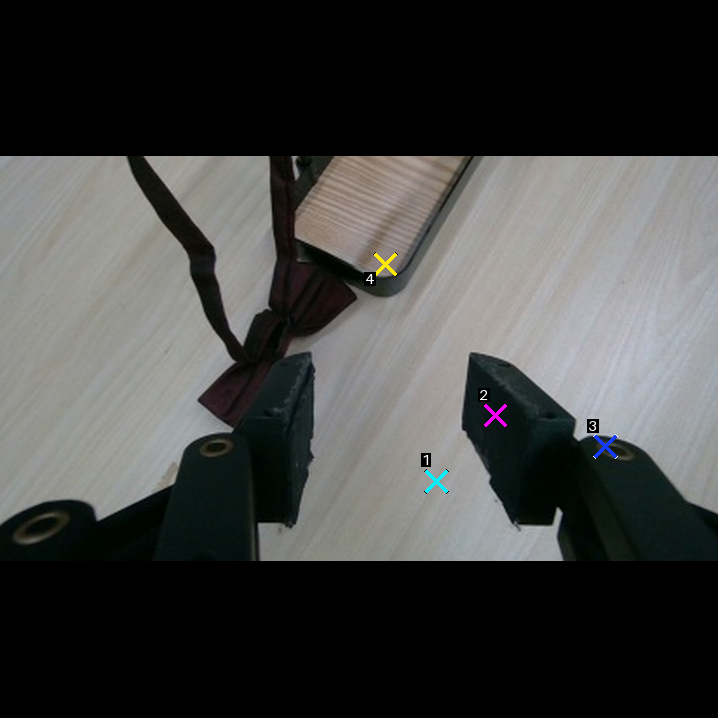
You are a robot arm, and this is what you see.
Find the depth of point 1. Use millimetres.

229

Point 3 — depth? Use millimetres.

68

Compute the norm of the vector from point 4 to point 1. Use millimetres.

145

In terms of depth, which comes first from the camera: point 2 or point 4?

point 2

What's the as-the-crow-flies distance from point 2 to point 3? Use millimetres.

23

